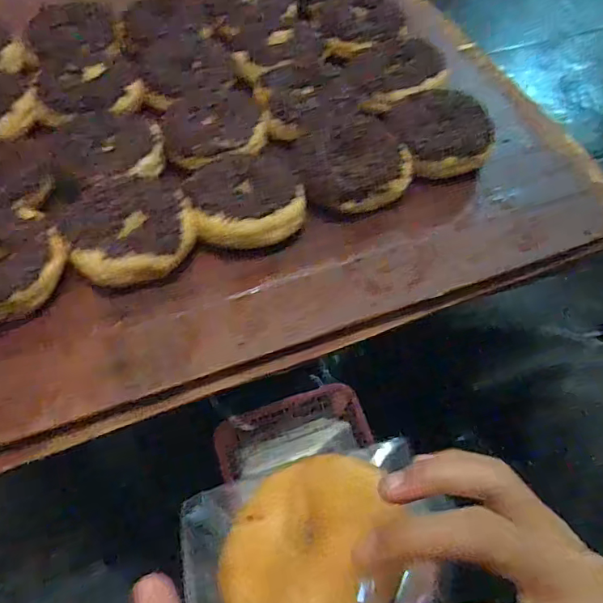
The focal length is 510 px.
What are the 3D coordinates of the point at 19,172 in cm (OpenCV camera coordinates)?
(-22.9, -10.5, 41.2)

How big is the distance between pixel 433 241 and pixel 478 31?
4.935 ft

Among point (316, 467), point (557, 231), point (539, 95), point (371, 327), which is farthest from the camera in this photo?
point (539, 95)

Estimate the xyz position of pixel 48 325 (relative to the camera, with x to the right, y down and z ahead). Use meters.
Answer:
(-0.181, 0.017, 0.366)

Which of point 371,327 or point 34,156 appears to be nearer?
point 371,327

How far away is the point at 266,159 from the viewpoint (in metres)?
0.42

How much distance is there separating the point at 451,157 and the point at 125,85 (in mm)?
307

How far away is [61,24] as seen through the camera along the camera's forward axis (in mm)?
516

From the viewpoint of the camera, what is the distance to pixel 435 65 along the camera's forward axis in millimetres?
471

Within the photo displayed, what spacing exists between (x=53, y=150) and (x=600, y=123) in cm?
118.2

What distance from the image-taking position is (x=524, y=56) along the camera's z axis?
1324 millimetres

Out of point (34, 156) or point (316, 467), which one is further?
point (34, 156)

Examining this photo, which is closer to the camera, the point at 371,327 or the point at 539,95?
the point at 371,327

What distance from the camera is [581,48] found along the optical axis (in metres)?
1.22

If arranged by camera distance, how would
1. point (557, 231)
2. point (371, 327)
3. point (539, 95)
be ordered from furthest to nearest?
point (539, 95)
point (557, 231)
point (371, 327)

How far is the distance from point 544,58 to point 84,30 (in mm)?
1190

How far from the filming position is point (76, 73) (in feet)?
1.57

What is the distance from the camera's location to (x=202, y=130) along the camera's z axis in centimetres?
43.7

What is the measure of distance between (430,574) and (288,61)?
452mm

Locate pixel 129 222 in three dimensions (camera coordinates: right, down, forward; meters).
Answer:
(-0.128, -0.059, 0.379)

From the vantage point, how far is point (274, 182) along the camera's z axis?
1.319 feet

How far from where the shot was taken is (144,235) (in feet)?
1.22

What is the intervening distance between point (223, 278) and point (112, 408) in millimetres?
120
